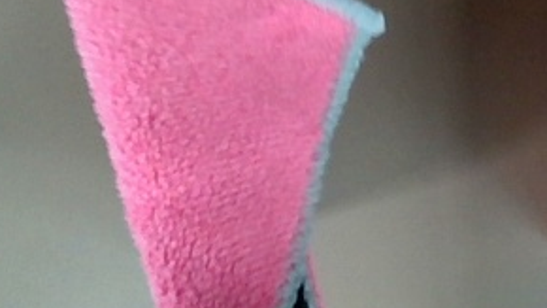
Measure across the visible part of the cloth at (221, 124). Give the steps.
Real span: about 6.3 cm
Edges: (109, 151), (346, 94)
Span in the image = sqrt((346 - 109)^2 + (151 - 94)^2) = 244 px
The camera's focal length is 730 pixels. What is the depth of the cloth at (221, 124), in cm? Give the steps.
Depth = focal length * real span / span in the image = 730 * 6.3 / 244 = 18.8 cm
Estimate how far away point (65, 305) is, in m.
0.39
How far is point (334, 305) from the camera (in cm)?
40.8
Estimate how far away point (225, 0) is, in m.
0.19
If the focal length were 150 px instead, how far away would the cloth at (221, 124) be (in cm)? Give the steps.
Depth = focal length * real span / span in the image = 150 * 6.3 / 244 = 3.9 cm
